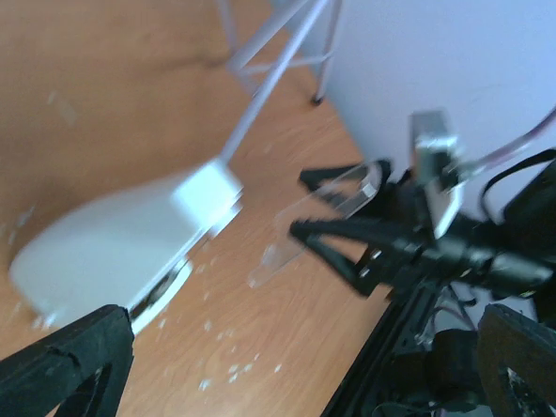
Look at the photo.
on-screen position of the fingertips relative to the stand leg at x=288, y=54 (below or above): below
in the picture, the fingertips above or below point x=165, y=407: above
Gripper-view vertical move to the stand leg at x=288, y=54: up
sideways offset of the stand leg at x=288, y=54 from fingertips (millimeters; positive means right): -14
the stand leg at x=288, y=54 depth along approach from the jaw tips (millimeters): 329
